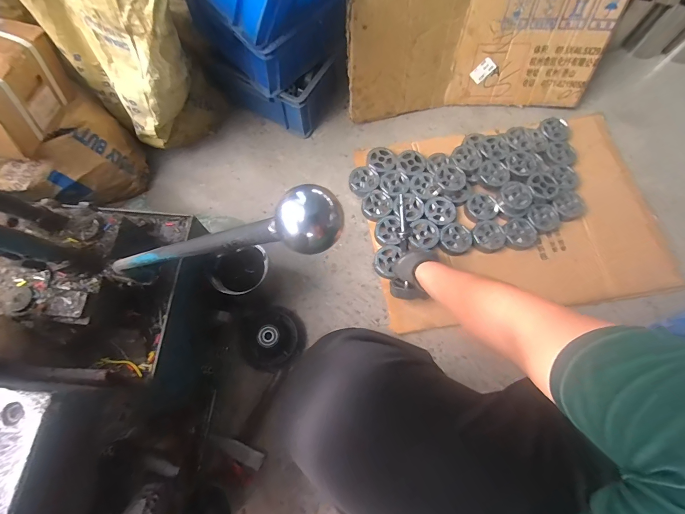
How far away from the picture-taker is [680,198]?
1.064 metres

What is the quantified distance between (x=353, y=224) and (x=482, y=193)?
34.4 cm

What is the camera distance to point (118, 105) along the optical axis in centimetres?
80.3

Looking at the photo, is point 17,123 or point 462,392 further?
point 17,123

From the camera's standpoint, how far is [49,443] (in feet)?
1.082

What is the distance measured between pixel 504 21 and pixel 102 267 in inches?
40.99

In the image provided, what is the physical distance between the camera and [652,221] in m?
0.890

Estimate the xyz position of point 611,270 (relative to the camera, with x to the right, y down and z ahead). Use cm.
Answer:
(70.3, 3.6, 87.8)

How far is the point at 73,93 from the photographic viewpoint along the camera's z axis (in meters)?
0.758

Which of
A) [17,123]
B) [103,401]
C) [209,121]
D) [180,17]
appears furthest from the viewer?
[209,121]

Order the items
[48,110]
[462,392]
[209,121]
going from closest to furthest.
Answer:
[462,392] → [48,110] → [209,121]

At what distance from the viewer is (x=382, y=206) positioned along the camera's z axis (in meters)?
0.865

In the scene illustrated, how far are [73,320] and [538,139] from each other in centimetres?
110.3

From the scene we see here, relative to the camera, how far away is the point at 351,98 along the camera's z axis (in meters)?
0.909

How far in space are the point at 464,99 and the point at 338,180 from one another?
0.458 metres

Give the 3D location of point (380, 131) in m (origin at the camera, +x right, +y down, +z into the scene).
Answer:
(0.112, -0.366, 0.982)

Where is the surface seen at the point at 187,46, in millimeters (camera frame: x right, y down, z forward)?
(-397, -540, 862)

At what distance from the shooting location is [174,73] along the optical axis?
25.66 inches

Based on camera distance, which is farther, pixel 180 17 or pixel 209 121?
pixel 209 121

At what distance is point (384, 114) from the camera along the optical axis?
0.978 meters

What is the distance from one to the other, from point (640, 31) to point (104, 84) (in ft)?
5.015

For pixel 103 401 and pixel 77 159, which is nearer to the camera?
pixel 103 401

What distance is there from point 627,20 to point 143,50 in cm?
134.4
